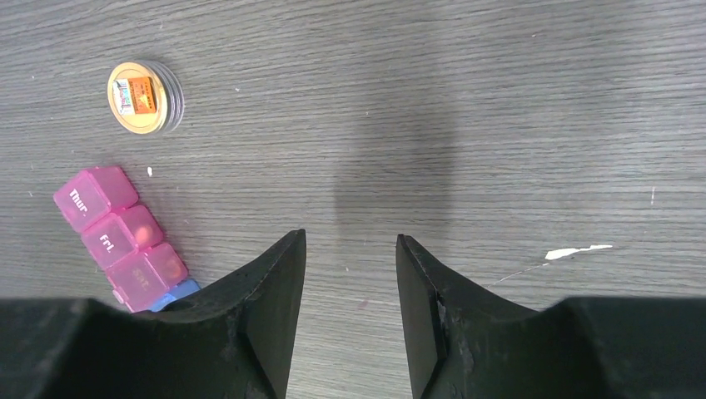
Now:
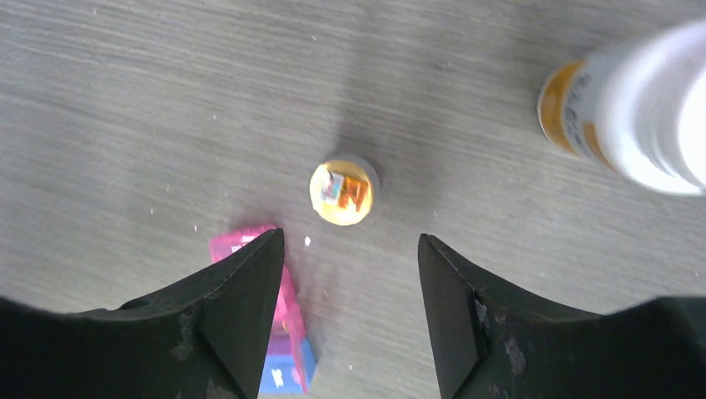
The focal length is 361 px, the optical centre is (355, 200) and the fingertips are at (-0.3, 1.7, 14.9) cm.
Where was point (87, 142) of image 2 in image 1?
out of view
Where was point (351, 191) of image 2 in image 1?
[140, 92]
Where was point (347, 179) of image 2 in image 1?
[131, 81]
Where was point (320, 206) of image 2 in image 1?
[125, 121]
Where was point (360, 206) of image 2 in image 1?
[154, 105]
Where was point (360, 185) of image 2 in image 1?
[144, 82]
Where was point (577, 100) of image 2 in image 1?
out of view
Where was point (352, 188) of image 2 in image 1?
[138, 88]
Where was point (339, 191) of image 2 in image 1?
[130, 97]
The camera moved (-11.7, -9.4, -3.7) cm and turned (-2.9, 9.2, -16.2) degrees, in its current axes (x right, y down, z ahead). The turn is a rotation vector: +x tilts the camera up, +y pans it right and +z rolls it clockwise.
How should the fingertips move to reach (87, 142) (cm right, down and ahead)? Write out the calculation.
Match in image 1: out of view, so can't triangulate
Depth by eye ≈ 24.6 cm
Right of the camera ≈ -18.5 cm
Down from the camera ≈ -4.0 cm
Offset = (right, down, depth) - fingertips = (-18.5, -4.0, 24.6) - (-0.3, 1.7, 14.9) = (-18.2, -5.7, 9.7) cm
Would the fingertips close on that exact spot? no
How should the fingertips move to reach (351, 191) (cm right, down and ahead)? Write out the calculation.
Match in image 1: (140, 92)
Lens distortion: small
Without the rotation = (140, 92) rotated by (2.9, -9.2, 16.2) degrees = (96, -14)
Disparity in x = 96 - 351 = -255 px
Pixels from centre = 96 - 355 = -259 px
Depth = (focal length * move right - pixels from centre * move ahead) / disparity = (361 * (-11.7) - (-259) * (-3.7)) / (-255) = (-4223.7 - 958.3) / (-255) = -5182 / (-255) = 20.3 cm
Right of the camera = (x - centre x) * depth / focal length = (351 - 355) * 20.3 / 361 = -0.2 cm
Down from the camera = (y - centre y) * depth / focal length = (191 - 200) * 20.3 / 361 = -0.5 cm
Offset = (right, down, depth) - fingertips = (-0.2, -0.5, 20.3) - (-0.3, 1.7, 14.9) = (0.1, -2.2, 5.4) cm
Would the fingertips close on that exact spot? no
